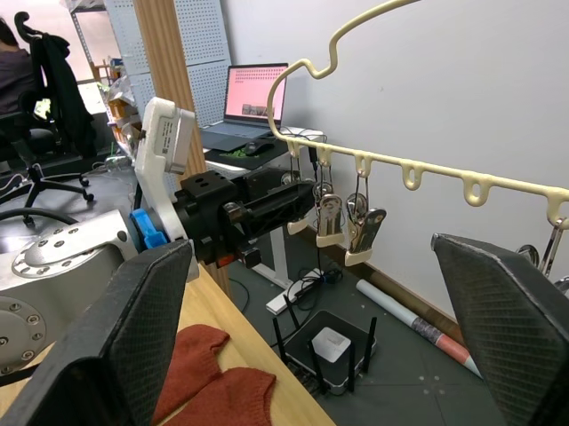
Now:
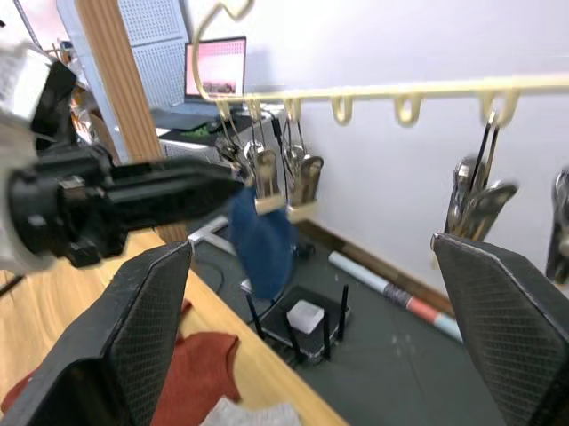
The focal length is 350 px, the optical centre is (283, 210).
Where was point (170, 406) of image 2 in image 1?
out of view
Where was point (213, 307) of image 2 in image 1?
[251, 341]
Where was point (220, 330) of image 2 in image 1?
[257, 366]
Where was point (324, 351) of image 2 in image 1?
[348, 383]
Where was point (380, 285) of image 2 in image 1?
[409, 318]
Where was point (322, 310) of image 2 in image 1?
[348, 339]
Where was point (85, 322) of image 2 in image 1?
on the gripper
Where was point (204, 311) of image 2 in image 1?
[241, 344]
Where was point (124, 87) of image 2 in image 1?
hidden
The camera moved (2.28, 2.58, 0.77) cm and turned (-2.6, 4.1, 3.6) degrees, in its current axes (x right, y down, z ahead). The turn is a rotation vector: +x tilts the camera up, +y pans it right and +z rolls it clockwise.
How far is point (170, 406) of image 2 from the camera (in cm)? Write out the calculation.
In image 1: out of view, so can't triangulate
Depth ≈ 29.9 cm
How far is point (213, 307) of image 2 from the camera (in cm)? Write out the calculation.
In image 1: (251, 341)
Lens distortion: small
Without the rotation = (251, 341) rotated by (2.6, -4.1, -3.6) degrees = (234, 327)
Parallax in x = 234 − 213 = 21 px
Pixels from centre = 234 − 283 = -49 px
Depth = (focal length × move right − pixels from centre × move ahead) / parallax = (350 × 2.28 − (-49) × 0.77) / 21 = (798 − (-37.73)) / 21 = 835.73 / 21 = 39.8 cm
